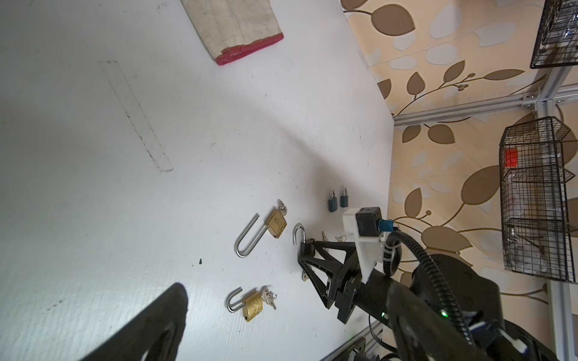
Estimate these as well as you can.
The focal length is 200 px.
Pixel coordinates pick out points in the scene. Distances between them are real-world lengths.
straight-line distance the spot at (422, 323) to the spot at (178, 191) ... 0.20 meters.
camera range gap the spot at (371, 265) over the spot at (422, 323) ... 0.21 meters.
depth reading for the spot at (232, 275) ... 0.24 meters.
